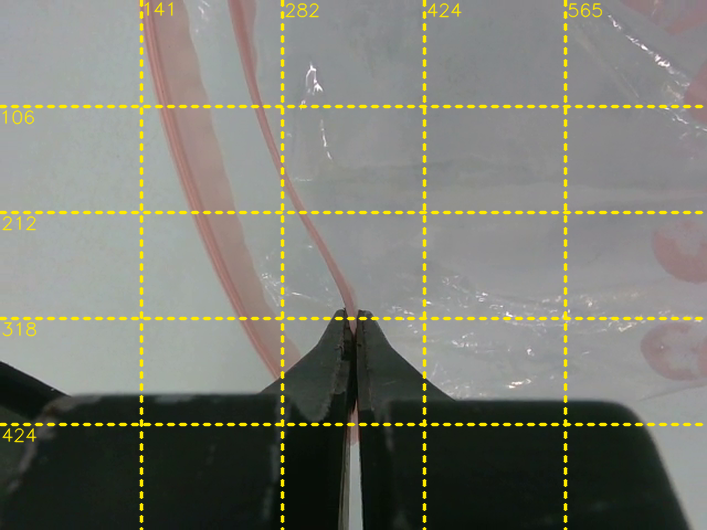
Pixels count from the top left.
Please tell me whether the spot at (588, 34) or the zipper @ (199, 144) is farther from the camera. the zipper @ (199, 144)
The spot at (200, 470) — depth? approximately 3.1cm
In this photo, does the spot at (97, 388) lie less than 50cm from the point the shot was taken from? yes
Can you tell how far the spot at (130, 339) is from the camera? approximately 28.9cm
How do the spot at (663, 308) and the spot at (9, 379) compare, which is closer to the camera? the spot at (663, 308)
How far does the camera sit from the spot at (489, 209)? approximately 22.9cm
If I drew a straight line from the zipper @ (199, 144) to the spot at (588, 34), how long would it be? approximately 19.7cm
